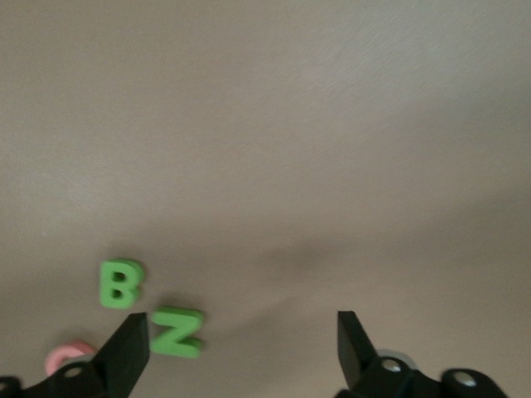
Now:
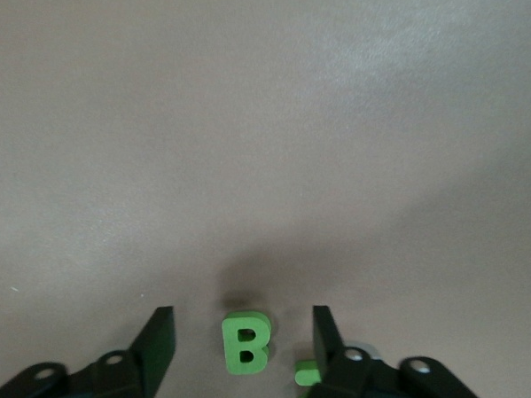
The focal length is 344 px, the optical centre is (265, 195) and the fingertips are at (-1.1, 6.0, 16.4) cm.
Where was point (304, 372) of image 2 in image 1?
[163, 314]
